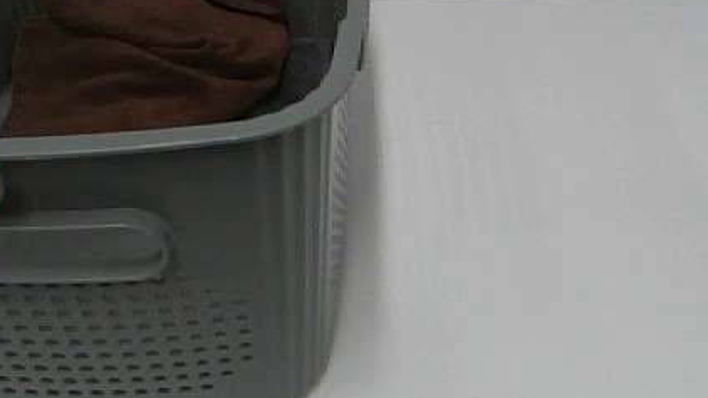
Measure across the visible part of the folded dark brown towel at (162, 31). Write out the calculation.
Real size ≈ 17.0 cm
Edge pixels: (17, 31), (289, 31)
Apparent size = 289 − 17 = 272 px
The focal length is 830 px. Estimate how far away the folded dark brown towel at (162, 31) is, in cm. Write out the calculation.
Depth = focal length × real size / apparent size = 830 × 17.0 / 272 = 51.9 cm
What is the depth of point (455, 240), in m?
0.455
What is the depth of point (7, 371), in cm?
34.6
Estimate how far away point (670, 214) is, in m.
0.462
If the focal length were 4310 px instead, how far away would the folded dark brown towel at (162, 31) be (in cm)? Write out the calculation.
Depth = focal length × real size / apparent size = 4310 × 17.0 / 272 = 269.4 cm
